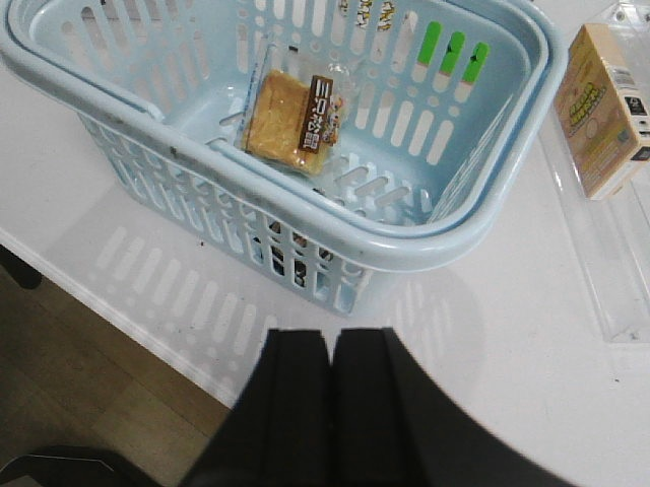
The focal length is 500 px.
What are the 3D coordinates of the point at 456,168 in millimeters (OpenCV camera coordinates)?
(116, -54, 433)

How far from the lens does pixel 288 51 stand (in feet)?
1.491

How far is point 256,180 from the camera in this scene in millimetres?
244

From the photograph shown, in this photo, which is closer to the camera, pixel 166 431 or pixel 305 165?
pixel 305 165

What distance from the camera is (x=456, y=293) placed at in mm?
430

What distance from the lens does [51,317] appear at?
1.152m

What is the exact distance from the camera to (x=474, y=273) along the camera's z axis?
1.450 feet

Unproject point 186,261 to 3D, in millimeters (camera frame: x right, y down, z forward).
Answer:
(-114, 25, 423)

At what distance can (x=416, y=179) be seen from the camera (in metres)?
0.476

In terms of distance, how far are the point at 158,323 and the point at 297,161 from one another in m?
0.174

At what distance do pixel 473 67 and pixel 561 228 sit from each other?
19.3 cm

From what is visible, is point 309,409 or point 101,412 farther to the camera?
point 101,412

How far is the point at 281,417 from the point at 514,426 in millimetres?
351

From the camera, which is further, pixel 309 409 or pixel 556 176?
pixel 556 176

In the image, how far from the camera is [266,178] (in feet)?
0.809

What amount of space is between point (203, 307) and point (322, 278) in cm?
10.2

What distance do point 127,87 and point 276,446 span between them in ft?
1.285

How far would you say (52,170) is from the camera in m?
0.456

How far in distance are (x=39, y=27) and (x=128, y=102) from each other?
9.5 cm

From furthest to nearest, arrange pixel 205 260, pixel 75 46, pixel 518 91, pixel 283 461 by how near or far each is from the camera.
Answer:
pixel 205 260
pixel 75 46
pixel 518 91
pixel 283 461

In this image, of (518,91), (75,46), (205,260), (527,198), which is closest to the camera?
(518,91)

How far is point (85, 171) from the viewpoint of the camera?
0.459m

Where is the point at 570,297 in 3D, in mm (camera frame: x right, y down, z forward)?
(216, 57, 438)
